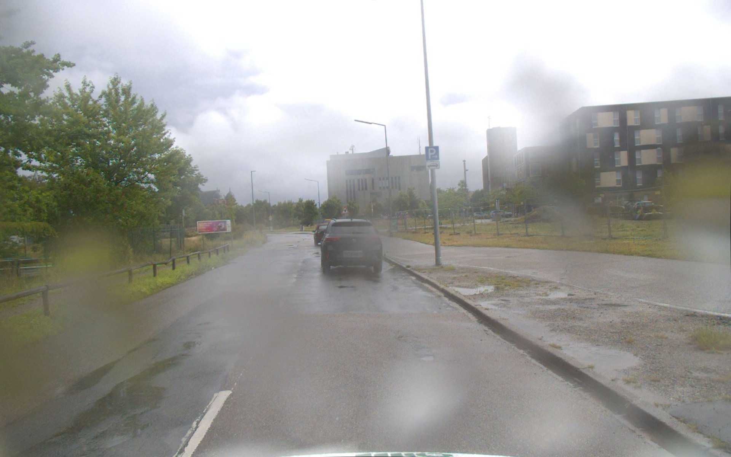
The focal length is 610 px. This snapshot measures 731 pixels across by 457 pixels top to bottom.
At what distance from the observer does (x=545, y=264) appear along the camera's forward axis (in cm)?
1545

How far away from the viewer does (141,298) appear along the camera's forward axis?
44.1 ft

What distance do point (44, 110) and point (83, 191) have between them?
7.79m

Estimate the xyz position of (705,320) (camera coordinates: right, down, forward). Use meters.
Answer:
(3.67, 1.00, 6.76)

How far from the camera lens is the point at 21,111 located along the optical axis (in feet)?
54.0

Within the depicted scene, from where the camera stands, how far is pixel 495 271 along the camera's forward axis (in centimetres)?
1478

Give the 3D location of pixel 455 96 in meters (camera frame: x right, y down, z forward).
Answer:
(2.47, -3.61, 18.12)

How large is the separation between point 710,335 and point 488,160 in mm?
12161

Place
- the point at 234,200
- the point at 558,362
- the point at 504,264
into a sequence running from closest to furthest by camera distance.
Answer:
1. the point at 558,362
2. the point at 504,264
3. the point at 234,200

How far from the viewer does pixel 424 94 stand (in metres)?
18.3

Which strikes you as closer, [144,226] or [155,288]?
[155,288]

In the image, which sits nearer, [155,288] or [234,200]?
[155,288]

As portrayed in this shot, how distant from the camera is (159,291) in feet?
49.2

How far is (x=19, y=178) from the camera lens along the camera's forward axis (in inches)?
824

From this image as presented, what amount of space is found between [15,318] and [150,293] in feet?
13.4

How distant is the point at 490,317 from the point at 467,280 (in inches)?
187

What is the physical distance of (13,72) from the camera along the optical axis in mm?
17177

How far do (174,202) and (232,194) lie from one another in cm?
3373

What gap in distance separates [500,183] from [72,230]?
673 inches

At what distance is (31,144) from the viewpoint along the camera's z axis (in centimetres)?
1840

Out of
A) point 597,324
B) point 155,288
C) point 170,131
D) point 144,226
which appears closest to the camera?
point 597,324

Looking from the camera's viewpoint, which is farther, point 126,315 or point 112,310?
point 112,310

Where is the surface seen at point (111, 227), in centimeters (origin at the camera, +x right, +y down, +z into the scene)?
(-999, 12, 2365)
